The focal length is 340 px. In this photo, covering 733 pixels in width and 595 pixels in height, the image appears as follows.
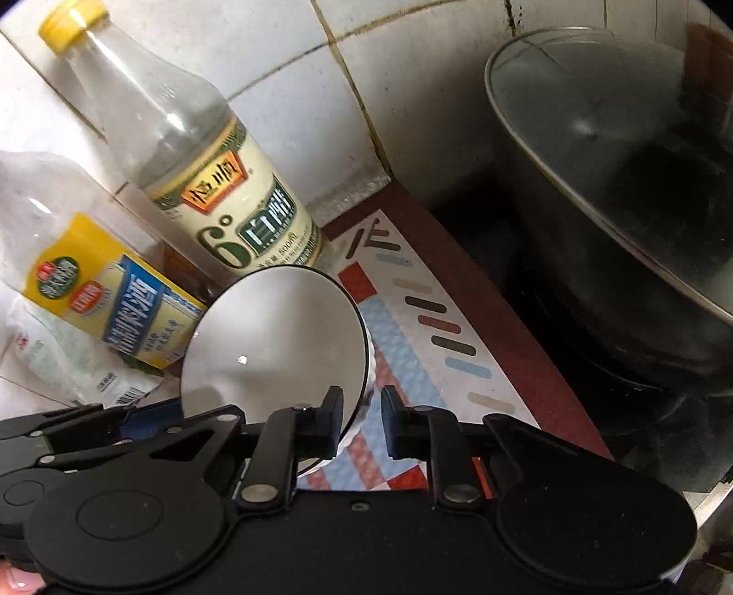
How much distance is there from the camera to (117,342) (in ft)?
0.57

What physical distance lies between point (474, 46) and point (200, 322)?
0.26 metres

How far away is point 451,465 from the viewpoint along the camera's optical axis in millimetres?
65

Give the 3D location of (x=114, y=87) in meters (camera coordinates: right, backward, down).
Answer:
(-0.107, -0.095, -0.094)

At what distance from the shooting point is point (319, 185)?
241 mm

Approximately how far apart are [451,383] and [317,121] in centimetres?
18.3

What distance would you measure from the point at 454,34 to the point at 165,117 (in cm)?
19.5

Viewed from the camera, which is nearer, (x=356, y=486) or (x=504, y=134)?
(x=504, y=134)

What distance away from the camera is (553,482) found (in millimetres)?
53

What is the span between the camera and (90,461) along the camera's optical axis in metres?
0.08

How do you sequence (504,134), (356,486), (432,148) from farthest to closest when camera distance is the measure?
(432,148) → (356,486) → (504,134)

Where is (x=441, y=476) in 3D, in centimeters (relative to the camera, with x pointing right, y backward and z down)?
(1.5, -6.1, 3.6)

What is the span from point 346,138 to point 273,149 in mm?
52

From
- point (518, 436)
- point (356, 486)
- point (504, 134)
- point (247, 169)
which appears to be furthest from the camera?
point (356, 486)

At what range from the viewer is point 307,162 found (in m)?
0.22

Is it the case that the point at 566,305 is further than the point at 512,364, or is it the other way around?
the point at 512,364

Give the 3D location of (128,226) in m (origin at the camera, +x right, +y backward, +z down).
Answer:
(-0.157, -0.181, -0.050)

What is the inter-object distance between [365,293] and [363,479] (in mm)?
116

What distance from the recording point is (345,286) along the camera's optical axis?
0.23 metres

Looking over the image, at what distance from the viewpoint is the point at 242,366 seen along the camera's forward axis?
0.546ft

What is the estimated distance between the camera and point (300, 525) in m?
0.05

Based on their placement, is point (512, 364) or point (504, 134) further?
point (512, 364)
